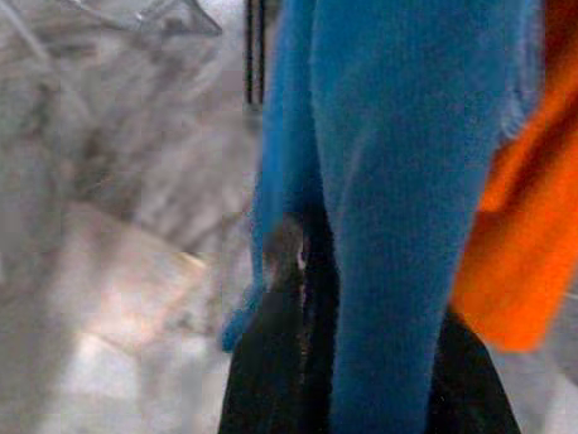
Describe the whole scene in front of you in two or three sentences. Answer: A long piece of blue fabric hangs down the middle of the view, overlapping black parts at the bottom, with bright orange fabric beside it on the right. Behind them is a blurry, mottled grey surface with a paler patch at the lower left. Some thin metallic-looking pieces and a dark upright shape show along the top.
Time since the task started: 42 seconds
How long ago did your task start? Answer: The task started 42 seconds ago.
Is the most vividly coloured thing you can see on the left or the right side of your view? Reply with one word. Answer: Right
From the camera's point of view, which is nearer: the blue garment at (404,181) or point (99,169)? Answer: blue garment at (404,181)
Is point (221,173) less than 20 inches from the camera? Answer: No
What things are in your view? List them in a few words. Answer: Blue fabric, orange fabric, black parts, mottled grey surface
